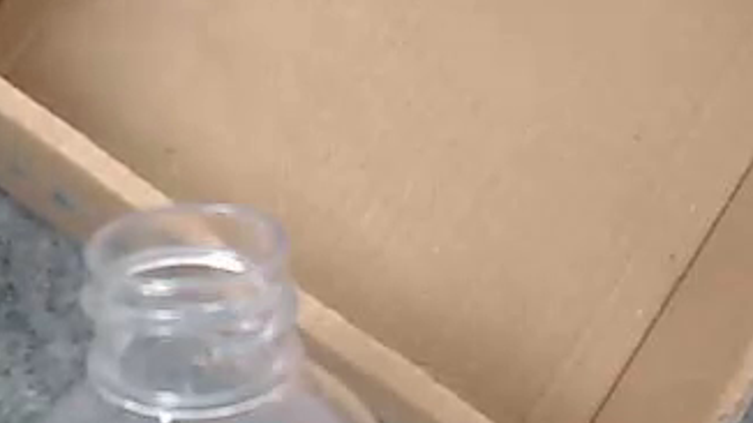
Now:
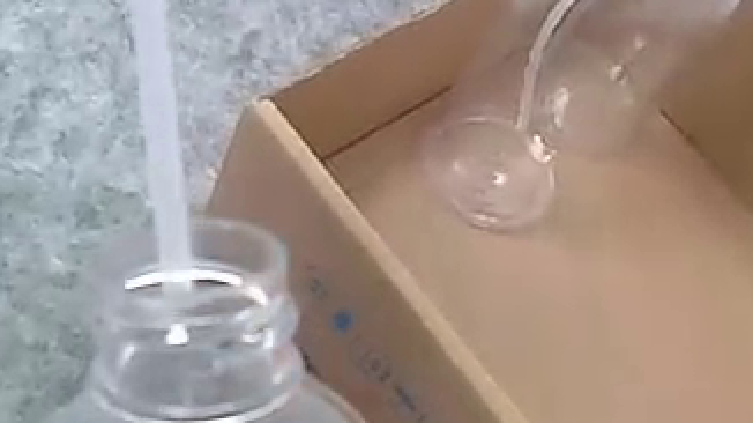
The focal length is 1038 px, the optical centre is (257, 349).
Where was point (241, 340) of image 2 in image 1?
moved
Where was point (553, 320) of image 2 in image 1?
[369, 71]
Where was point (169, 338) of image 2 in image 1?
moved
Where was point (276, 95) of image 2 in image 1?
out of view
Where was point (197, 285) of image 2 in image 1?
moved
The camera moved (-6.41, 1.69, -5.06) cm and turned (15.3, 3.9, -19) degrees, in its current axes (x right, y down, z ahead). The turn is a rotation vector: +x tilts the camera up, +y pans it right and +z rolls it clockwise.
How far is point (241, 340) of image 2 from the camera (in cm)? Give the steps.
Same point in image 1: it moved, so can't triangulate
Estimated depth ~ 10.8 cm
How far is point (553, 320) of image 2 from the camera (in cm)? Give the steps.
Same point in image 1: (369, 71)
Lens distortion: small
Without the rotation = (369, 71) rotated by (-15.3, -3.9, 19) degrees = (333, 388)
Parallax in x = 333 - 553 = -220 px
Pixels from centre = 333 - 257 = 76 px
Depth = (focal length * move right - pixels from centre * move ahead) / parallax = (1038 * (-6.41) - 76 * (-5.06)) / (-220) = (-6653.58 - (-384.56)) / (-220) = -6269.02 / (-220) = 28.5 cm
